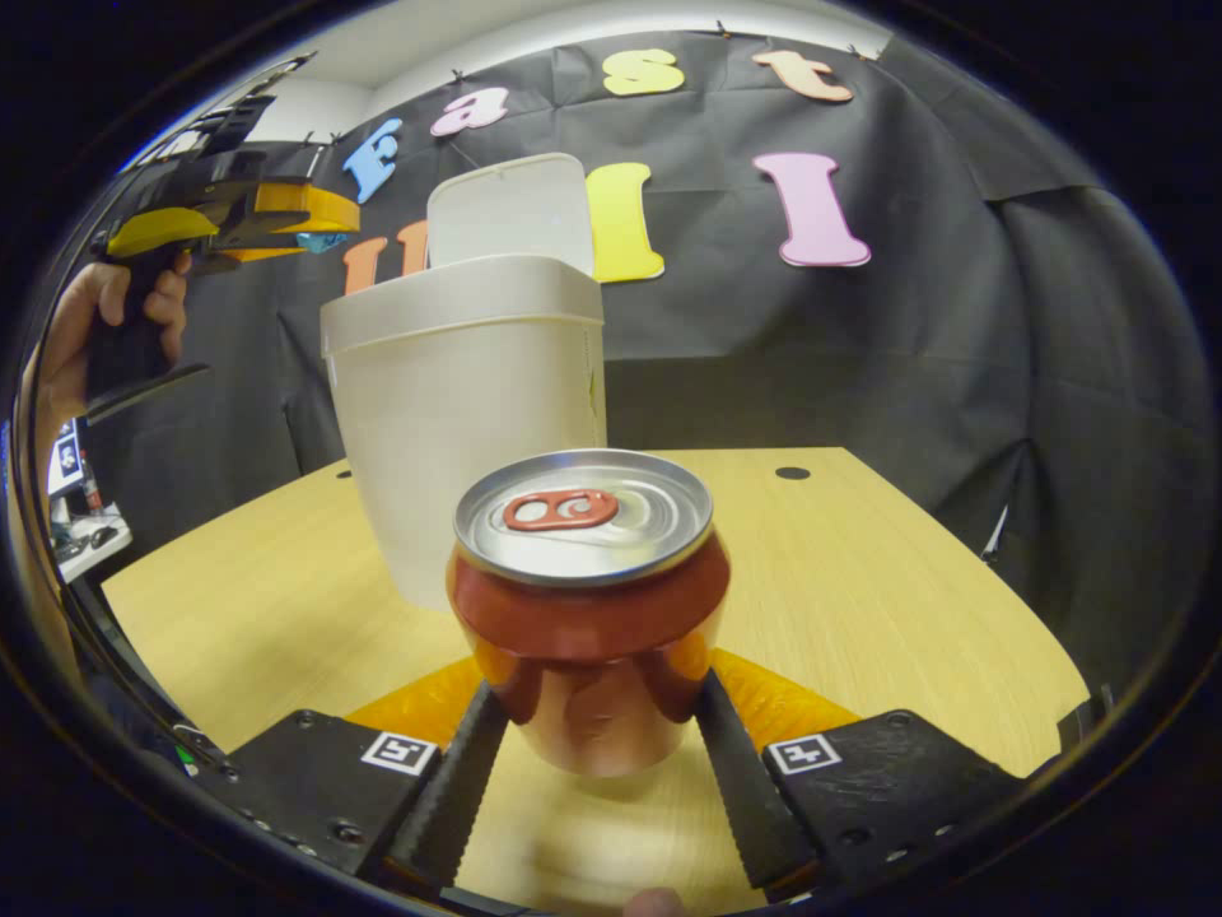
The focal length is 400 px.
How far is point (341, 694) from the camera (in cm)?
20.7
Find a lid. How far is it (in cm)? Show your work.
Pixel: (587, 517)
Endpoints: (454, 525), (711, 510)
Apparent size = sqrt((711 - 454)^2 + (525 - 510)^2) = 257 px
True size: about 5.5 cm
Depth = focal length * true size / apparent size = 400 * 5.5 / 257 = 8.6 cm
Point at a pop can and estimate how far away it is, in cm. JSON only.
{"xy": [587, 575], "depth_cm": 6.9}
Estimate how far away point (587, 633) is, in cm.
7.0
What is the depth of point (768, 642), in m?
0.26
